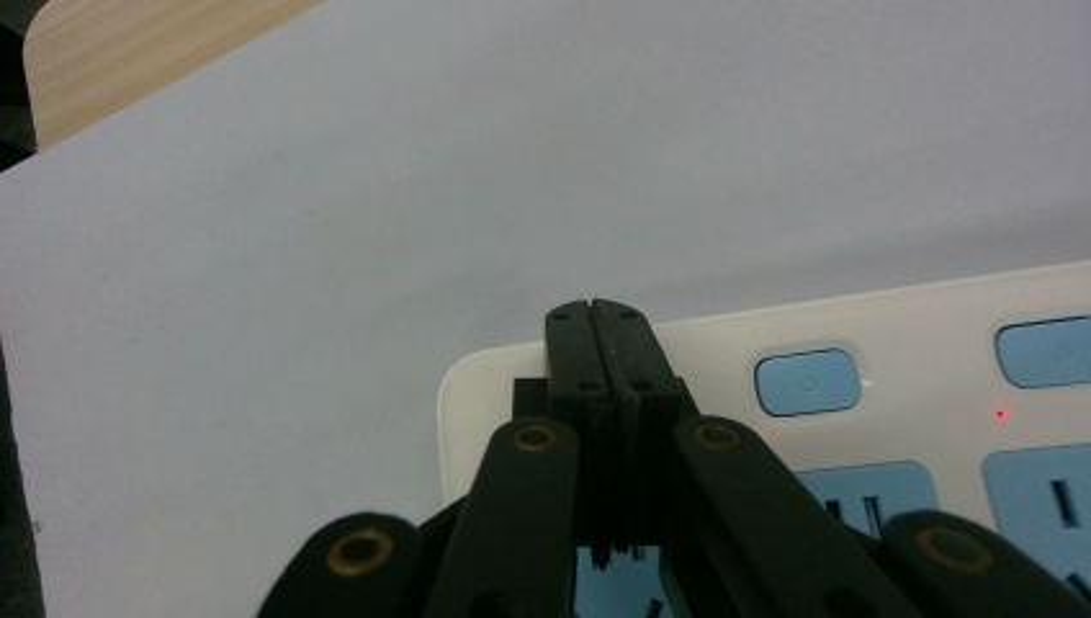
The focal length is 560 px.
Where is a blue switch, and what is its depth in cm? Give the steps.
Pixel: (804, 384)
Endpoints: (757, 388), (857, 377)
Span in the image = √((857 − 757)² + (388 − 377)²) = 101 px
Physical span ≈ 1.8 cm
Distance from the camera = focal length × physical span / span in the image = 560 × 1.8 / 101 = 10.0 cm
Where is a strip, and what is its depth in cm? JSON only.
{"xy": [904, 343], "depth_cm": 10.2}
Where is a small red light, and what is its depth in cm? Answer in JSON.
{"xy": [999, 415], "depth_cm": 9.7}
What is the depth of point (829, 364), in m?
0.104
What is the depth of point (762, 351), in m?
0.107
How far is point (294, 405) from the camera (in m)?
0.158
